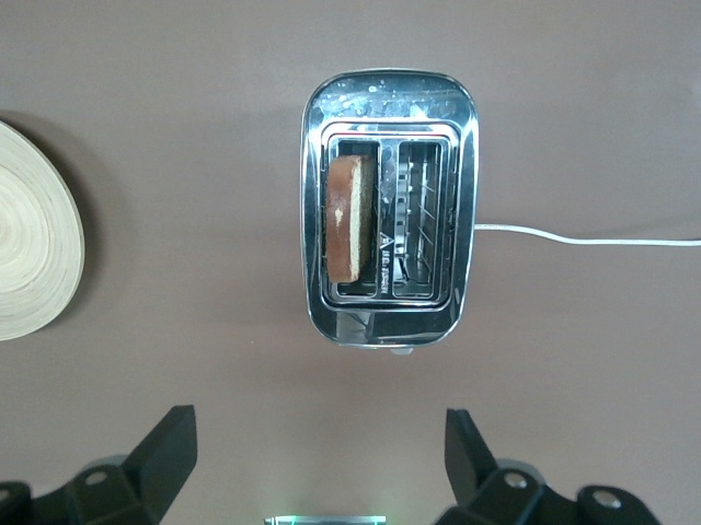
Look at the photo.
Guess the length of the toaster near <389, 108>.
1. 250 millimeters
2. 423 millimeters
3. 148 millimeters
1

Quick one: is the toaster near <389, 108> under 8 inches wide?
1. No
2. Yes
2

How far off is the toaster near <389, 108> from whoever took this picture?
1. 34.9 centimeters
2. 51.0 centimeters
1

